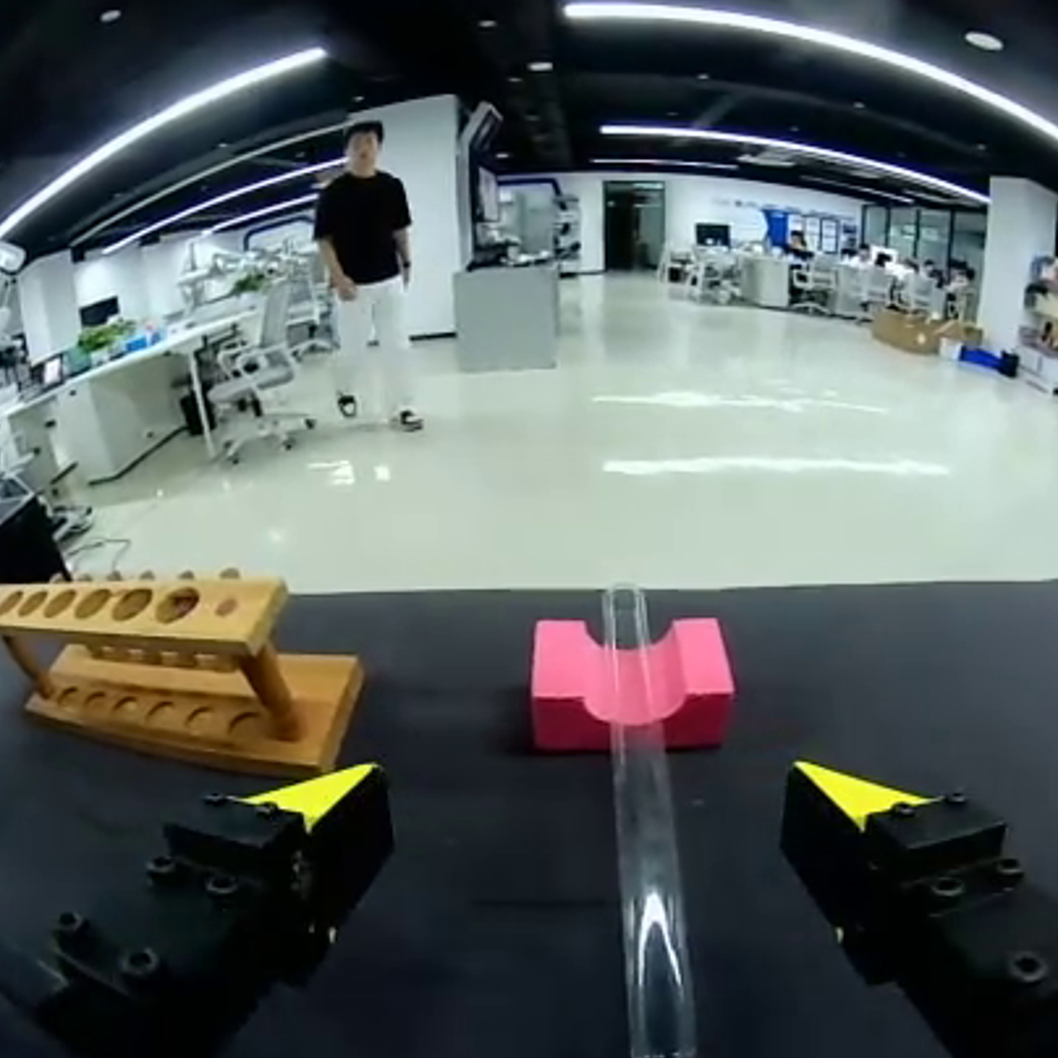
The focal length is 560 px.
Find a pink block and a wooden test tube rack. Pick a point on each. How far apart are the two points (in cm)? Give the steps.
Pink block: at (574, 700), depth ≈ 20.9 cm
Wooden test tube rack: at (168, 669), depth ≈ 22.8 cm
Difference across the image ≈ 22.2 cm
Depth difference = 22.8 - 20.9 = 1.9 cm
Straight-line distance = √(difference across the image² + depth difference²) = √(22.2² + 1.9²) = 22.3 cm
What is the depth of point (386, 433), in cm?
268.1
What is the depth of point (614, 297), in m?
5.299
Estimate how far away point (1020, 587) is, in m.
0.326
